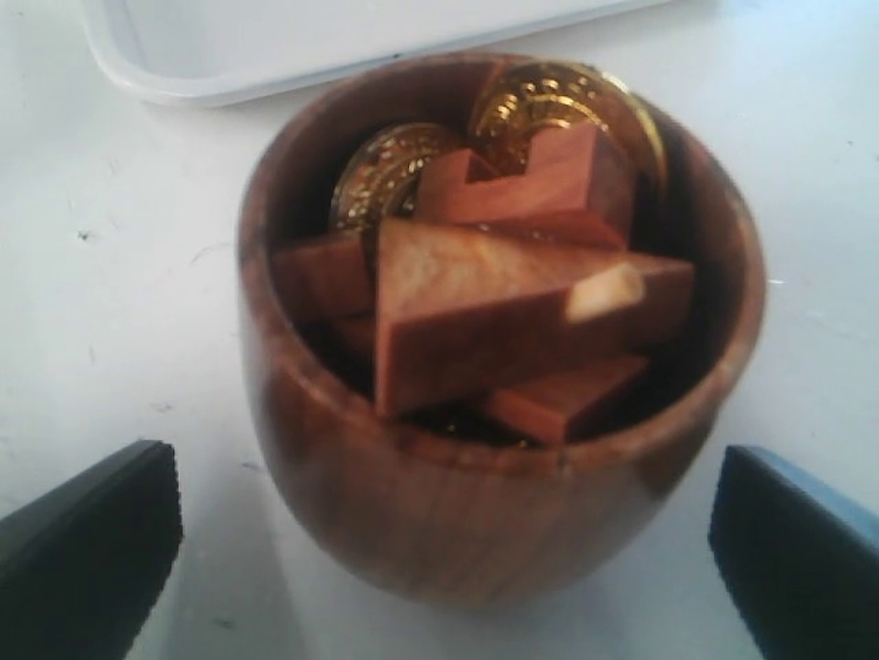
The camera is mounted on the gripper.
Tell me whether the hand should shift up or down, as the wrist camera sees it, to point at the brown wooden cup at x=495, y=455. -> up
I need the offset from my fingertips to the white tray at x=276, y=57 along my own left/right, up/down and forward/back axes. A rough figure will do. -> 2 inches left, 3 inches up and 5 inches forward
